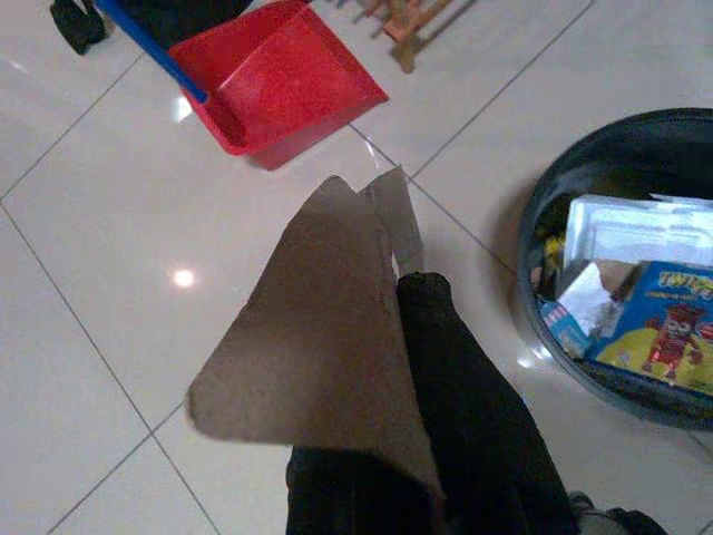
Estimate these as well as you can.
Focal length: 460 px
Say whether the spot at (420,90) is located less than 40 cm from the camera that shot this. nope
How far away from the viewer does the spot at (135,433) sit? It's 68 cm away.
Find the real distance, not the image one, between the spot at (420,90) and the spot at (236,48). It comes to 30 cm.
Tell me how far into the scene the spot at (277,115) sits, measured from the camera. Around 70 cm.
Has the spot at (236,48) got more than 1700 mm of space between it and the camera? nope
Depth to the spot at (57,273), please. I'd estimate 76 cm.
